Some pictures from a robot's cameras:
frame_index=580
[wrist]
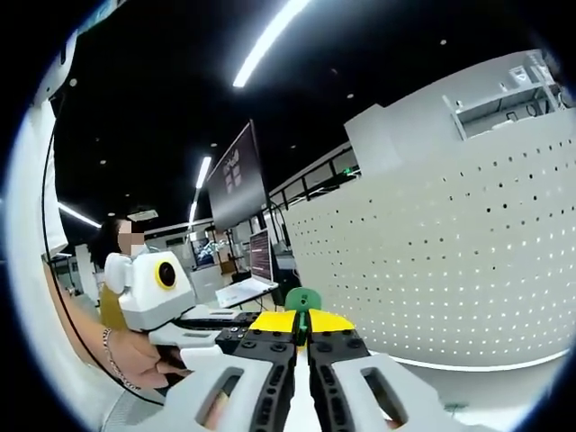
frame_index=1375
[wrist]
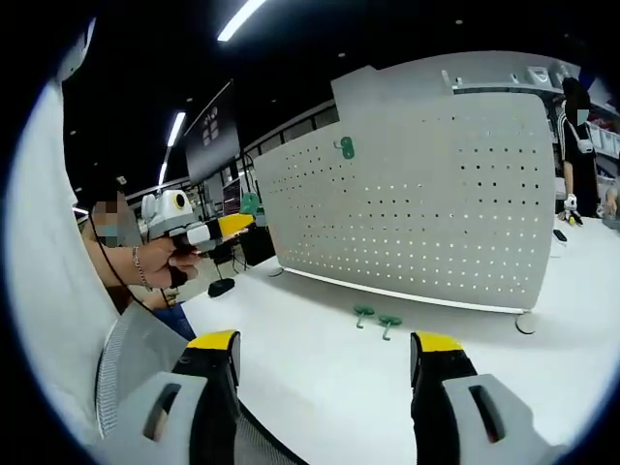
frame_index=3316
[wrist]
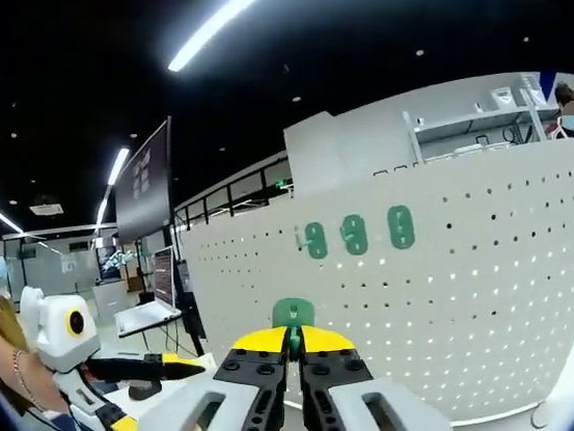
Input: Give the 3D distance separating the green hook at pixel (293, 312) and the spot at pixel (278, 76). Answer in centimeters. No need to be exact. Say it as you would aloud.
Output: two hundred fifty-one centimetres
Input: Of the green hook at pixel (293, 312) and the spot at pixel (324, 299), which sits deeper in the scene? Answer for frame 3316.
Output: the spot at pixel (324, 299)
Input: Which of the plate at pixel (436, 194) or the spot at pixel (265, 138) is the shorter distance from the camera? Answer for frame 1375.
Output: the plate at pixel (436, 194)
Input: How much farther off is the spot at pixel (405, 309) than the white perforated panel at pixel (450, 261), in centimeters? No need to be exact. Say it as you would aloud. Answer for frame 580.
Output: seven centimetres
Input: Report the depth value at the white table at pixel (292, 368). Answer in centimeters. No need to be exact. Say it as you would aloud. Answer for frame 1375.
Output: twenty-eight centimetres
